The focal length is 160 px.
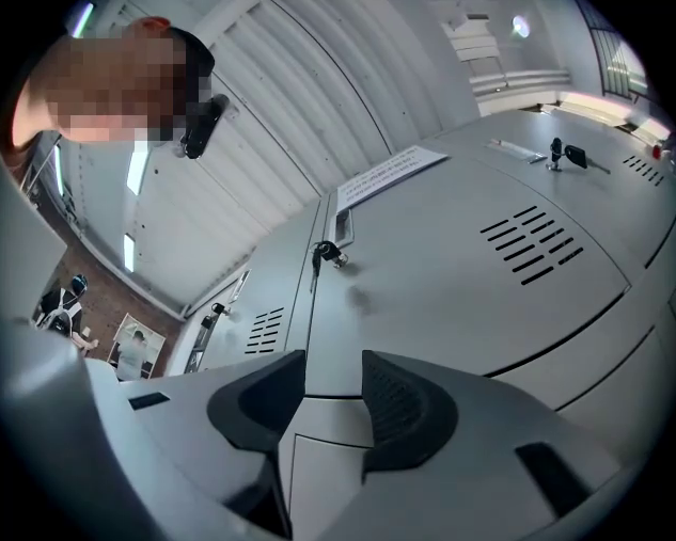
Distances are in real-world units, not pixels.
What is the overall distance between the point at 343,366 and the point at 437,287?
9.2 cm

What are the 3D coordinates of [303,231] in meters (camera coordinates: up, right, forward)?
(0.087, -0.075, 0.345)

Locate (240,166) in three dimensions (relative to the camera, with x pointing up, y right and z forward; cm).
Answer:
(97.2, -90.5, 122.4)

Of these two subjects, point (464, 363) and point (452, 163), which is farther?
point (452, 163)

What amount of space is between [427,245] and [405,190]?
0.416 ft

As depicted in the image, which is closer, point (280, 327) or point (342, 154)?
point (280, 327)

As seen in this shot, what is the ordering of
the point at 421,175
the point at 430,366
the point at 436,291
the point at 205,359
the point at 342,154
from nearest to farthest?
the point at 430,366 → the point at 436,291 → the point at 421,175 → the point at 205,359 → the point at 342,154

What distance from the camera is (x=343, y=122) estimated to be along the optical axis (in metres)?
1.01

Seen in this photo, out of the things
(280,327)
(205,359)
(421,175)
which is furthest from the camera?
(205,359)

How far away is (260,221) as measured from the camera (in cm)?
164.7

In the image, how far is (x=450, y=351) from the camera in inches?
3.12

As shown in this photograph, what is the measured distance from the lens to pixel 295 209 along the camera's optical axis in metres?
1.56

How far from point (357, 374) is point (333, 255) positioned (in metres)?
0.12

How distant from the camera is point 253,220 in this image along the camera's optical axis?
1637 millimetres

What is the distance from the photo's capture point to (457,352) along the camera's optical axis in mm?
76

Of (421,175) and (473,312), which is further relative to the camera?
(421,175)

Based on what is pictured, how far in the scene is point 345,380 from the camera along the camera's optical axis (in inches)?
4.09

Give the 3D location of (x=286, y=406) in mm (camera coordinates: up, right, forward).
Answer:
(-77, -29, 73)

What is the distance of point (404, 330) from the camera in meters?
0.10

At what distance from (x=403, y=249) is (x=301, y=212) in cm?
37.7

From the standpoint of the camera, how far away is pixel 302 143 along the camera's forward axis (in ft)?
3.70

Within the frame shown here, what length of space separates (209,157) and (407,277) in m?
1.95

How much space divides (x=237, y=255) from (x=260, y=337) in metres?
2.22
